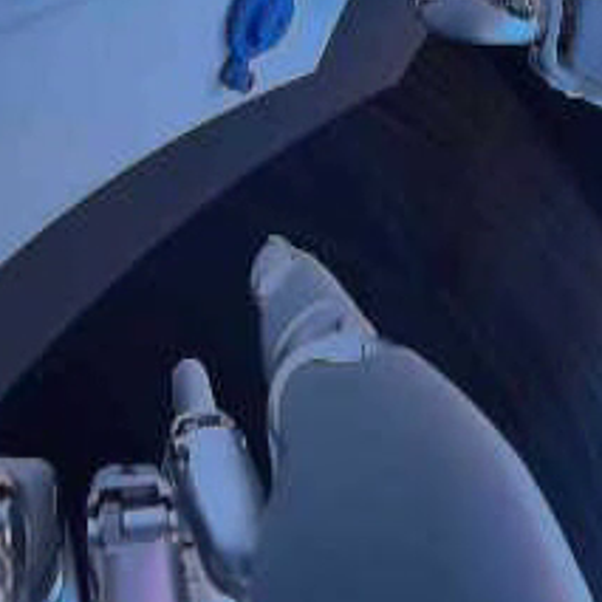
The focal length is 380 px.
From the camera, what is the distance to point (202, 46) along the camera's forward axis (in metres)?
0.24

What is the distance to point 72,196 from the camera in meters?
0.21

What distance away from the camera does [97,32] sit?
0.522 ft

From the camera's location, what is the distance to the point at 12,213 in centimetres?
17.4

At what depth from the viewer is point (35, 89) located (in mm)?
146

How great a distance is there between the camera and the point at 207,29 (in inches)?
9.05

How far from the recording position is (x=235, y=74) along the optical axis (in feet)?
0.88

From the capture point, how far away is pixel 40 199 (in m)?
0.19
